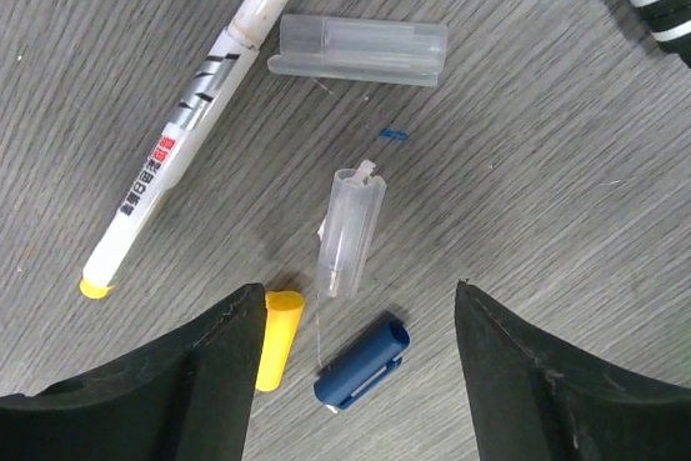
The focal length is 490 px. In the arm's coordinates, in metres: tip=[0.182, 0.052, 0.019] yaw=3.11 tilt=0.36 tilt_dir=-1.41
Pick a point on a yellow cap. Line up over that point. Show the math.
Yellow cap: at (285, 304)
Going straight down, the gripper lands at: (357, 286)
Gap right in the picture ~ -0.023 m
Gap up in the picture ~ -0.009 m
Picture right, in the arm's axes = (cos(yaw), sin(yaw)) = (cos(3.11), sin(3.11)) = (-1.000, 0.032)
Picture up, in the arm's axes = (-sin(yaw), cos(yaw)) = (-0.032, -1.000)
Move = gap right * picture right + gap up * picture up = -0.023 * (-1.000, 0.032) + (-0.009) * (-0.032, -1.000) = (0.023, 0.008) m
Target = tip + move = (0.182, 0.052) + (0.023, 0.008) = (0.205, 0.060) m
Distance to move = sqrt(0.023**2 + 0.008**2) = 0.024 m
Lined up to begin with (within 0.02 m)? 0.024 >= 0.02, so no
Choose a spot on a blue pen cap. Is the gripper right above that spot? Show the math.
Blue pen cap: at (367, 362)
Going straight down, the gripper lands at: (357, 286)
Gap right in the picture ~ 0.003 m
Gap up in the picture ~ -0.032 m
Picture right, in the arm's axes = (cos(yaw), sin(yaw)) = (cos(3.11), sin(3.11)) = (-1.000, 0.032)
Picture up, in the arm's axes = (-sin(yaw), cos(yaw)) = (-0.032, -1.000)
Move = gap right * picture right + gap up * picture up = 0.003 * (-1.000, 0.032) + (-0.032) * (-0.032, -1.000) = (-0.002, 0.032) m
Target = tip + move = (0.182, 0.052) + (-0.002, 0.032) = (0.180, 0.084) m
Distance to move = sqrt((-0.002)**2 + 0.032**2) = 0.032 m
Lined up (within 0.02 m)? 0.032 >= 0.02, so no
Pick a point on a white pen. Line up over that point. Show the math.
White pen: at (233, 56)
Going straight down, the gripper lands at: (357, 286)
Gap right in the picture ~ -0.029 m
Gap up in the picture ~ 0.068 m
Picture right, in the arm's axes = (cos(yaw), sin(yaw)) = (cos(3.11), sin(3.11)) = (-1.000, 0.032)
Picture up, in the arm's axes = (-sin(yaw), cos(yaw)) = (-0.032, -1.000)
Move = gap right * picture right + gap up * picture up = -0.029 * (-1.000, 0.032) + 0.068 * (-0.032, -1.000) = (0.027, -0.069) m
Target = tip + move = (0.182, 0.052) + (0.027, -0.069) = (0.209, -0.017) m
Distance to move = sqrt(0.027**2 + (-0.069)**2) = 0.074 m
Lined up to begin with (within 0.02 m)? 0.074 >= 0.02, so no
